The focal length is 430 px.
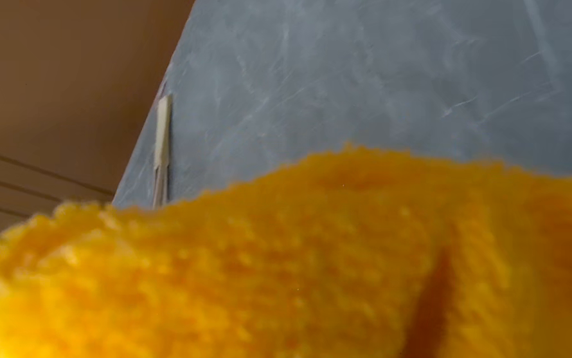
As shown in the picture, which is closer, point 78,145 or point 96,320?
point 96,320

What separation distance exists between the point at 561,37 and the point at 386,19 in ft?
0.474

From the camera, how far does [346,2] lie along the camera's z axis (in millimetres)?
459

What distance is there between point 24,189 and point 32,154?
53 millimetres

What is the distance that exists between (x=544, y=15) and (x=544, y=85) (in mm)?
48

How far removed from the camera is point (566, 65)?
0.310 metres

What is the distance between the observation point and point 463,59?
1.173ft

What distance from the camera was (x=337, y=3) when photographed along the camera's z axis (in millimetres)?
467

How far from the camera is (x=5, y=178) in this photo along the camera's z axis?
0.615 m

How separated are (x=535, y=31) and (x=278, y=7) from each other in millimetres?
282

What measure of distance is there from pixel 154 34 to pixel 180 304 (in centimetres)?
69.5

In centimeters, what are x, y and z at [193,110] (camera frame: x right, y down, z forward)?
(-12.5, -8.0, 58.5)

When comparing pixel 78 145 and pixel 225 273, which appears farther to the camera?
pixel 78 145

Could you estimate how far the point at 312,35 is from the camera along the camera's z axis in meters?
0.479

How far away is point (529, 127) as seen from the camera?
12.24 inches

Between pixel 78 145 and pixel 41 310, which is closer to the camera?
pixel 41 310

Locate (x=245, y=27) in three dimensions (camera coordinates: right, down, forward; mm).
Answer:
(-53, -166, 559)

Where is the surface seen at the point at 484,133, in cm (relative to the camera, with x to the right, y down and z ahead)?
(14.0, -2.7, 32.8)

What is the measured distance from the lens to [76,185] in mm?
682

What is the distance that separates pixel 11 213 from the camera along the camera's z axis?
63.4 cm
